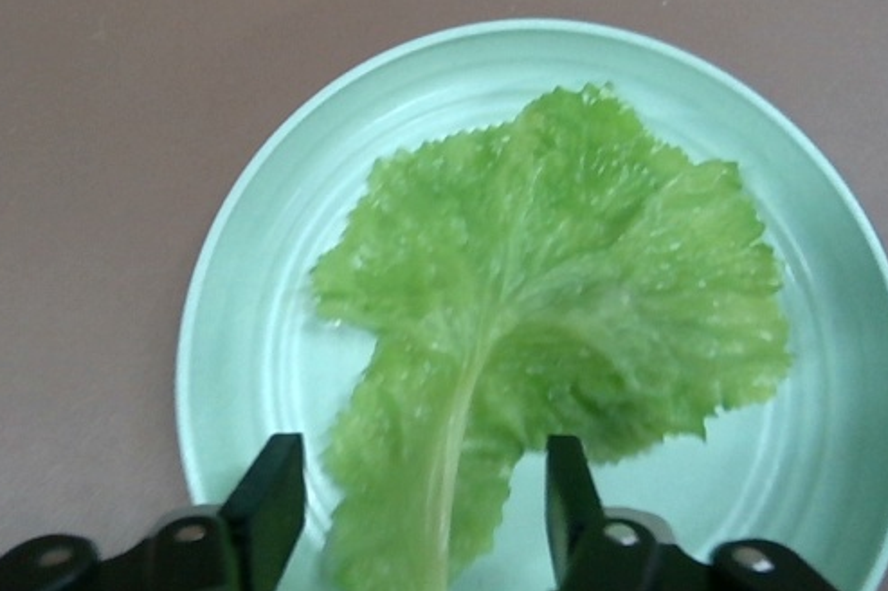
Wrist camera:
The side-to-side move that centers the gripper on the round pale mint-green plate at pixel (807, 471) is 0.10 metres right.
The off-center distance of the lettuce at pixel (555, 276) from the gripper centerline is 0.03 metres right.
The remaining forward travel before the fingers are even with the lettuce is 0.03 metres.
Depth-wise, along the approach, the round pale mint-green plate lies in front of the fingers by 0.03 metres.
